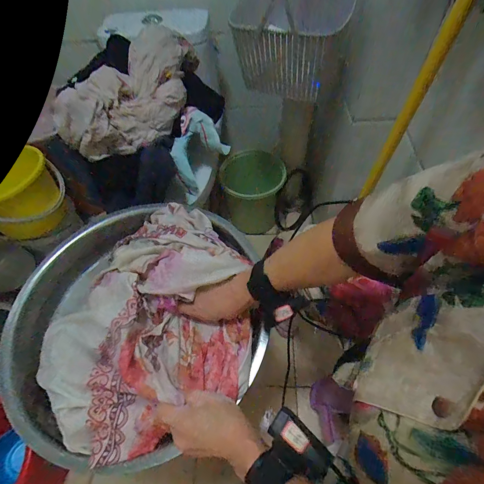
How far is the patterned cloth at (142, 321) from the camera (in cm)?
48.4
